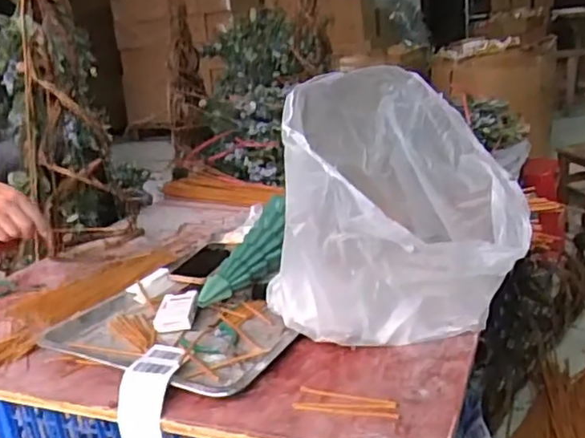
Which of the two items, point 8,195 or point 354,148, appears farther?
point 8,195

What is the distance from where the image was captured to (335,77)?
775 mm

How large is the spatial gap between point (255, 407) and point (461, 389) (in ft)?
0.82

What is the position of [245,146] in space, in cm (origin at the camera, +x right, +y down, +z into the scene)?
(-14.9, -22.8, 193.1)

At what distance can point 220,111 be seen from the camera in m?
2.12

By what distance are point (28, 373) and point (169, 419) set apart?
28.0 cm

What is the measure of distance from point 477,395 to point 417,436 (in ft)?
3.19

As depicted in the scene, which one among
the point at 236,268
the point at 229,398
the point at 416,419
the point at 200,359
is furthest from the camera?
the point at 236,268

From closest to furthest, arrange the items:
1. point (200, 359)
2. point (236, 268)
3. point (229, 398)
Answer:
point (229, 398)
point (200, 359)
point (236, 268)

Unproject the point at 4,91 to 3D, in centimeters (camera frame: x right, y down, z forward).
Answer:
(-63.1, -28.1, 134.5)

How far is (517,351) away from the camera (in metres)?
1.63

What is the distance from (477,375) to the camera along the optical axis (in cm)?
165.1

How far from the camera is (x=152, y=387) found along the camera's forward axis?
756 millimetres

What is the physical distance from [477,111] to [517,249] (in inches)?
49.64

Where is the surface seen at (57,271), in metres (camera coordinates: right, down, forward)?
(-0.489, 0.109, 1.275)

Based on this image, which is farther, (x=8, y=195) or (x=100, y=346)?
(x=8, y=195)

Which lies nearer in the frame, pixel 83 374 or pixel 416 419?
pixel 416 419

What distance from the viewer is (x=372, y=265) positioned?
778 millimetres

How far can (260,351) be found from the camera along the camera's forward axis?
2.794 ft

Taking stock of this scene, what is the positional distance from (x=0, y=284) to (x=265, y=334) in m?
0.63

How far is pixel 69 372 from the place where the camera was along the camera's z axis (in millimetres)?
850

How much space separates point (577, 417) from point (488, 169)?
0.88 m

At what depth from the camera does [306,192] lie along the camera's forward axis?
746 mm
